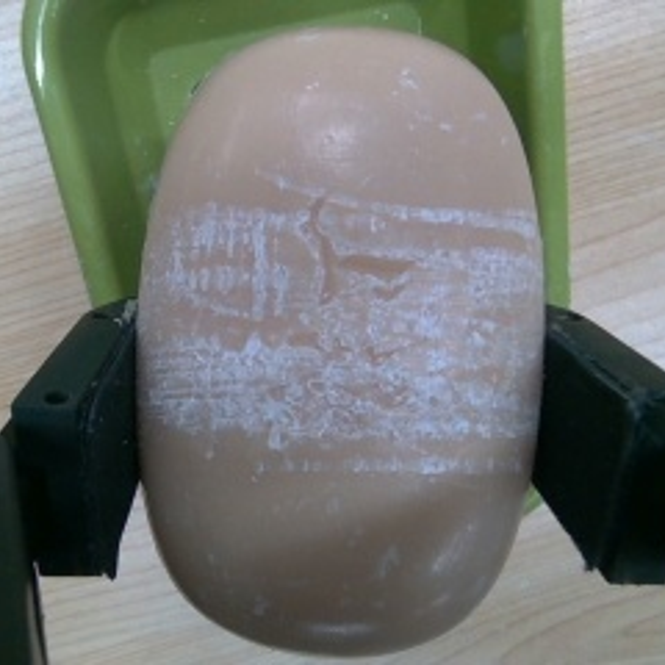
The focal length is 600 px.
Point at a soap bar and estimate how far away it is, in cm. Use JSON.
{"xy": [342, 284], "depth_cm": 6.6}
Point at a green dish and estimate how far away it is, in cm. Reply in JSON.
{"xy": [120, 54], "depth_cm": 12.4}
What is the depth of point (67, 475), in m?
0.07
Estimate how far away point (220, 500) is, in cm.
7.2
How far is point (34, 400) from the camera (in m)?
0.07
